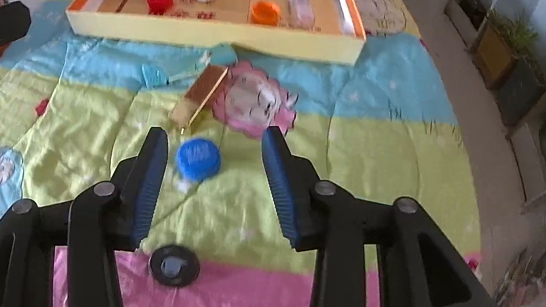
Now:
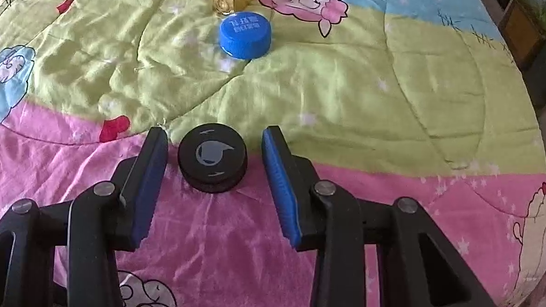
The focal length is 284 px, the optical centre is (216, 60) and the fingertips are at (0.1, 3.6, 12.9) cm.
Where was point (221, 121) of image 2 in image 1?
[180, 237]
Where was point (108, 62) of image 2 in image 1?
[87, 178]
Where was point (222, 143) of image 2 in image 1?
[179, 259]
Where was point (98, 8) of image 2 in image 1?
[71, 115]
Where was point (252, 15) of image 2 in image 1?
[204, 142]
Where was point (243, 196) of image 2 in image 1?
[197, 290]
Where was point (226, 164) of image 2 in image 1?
[183, 274]
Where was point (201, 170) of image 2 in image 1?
[165, 278]
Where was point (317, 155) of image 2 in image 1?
[254, 261]
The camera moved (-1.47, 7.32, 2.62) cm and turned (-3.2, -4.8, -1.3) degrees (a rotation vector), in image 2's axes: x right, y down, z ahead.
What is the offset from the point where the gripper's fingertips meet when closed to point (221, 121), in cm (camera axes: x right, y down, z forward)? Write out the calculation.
In image 1: (180, 237)
Lens distortion: too large to triangulate
Depth by eye ≈ 13.7 cm
Right of the camera = (x - centre x) × depth / focal length = (221 - 216) × 13.7 / 284 = 0.2 cm
Down from the camera = (y - centre y) × depth / focal length = (121 - 60) × 13.7 / 284 = 2.9 cm
Offset = (right, down, depth) - fingertips = (0.2, 2.9, 13.7) - (0.1, 3.6, 12.9) = (0.1, -0.7, 0.8) cm
Between the fingers? maybe
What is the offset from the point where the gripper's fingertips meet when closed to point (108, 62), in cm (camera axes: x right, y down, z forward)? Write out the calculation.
In image 1: (87, 178)
Lens distortion: too large to triangulate
Depth by eye ≈ 16.7 cm
Right of the camera ≈ -6.7 cm
Down from the camera ≈ 0.1 cm
Offset = (right, down, depth) - fingertips = (-6.7, 0.1, 16.7) - (0.1, 3.6, 12.9) = (-6.8, -3.5, 3.8) cm
Between the fingers? no
